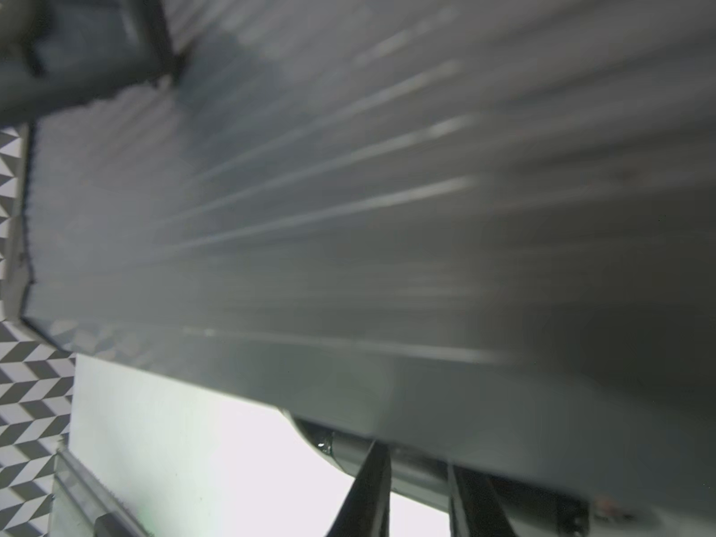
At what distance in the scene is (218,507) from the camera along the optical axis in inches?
8.35

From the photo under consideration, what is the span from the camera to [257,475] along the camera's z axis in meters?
0.192

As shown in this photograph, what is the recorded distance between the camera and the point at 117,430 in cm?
32.2

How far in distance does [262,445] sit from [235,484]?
0.038m

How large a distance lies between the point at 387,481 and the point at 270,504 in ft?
0.458

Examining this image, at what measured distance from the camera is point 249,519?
0.193 meters

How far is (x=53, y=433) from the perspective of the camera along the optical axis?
17.03 inches

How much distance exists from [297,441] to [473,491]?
0.135 m

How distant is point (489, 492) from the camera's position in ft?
0.206

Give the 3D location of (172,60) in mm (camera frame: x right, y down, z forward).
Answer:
(-36, -38, 64)

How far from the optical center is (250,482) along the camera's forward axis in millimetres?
196

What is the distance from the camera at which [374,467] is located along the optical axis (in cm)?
7.8

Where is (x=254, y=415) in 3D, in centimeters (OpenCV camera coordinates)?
(-6.6, 8.9, 19.9)

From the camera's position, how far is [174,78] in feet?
0.237

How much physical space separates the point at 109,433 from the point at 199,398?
186 mm

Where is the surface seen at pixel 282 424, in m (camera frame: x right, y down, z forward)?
(-0.044, 0.087, 0.184)
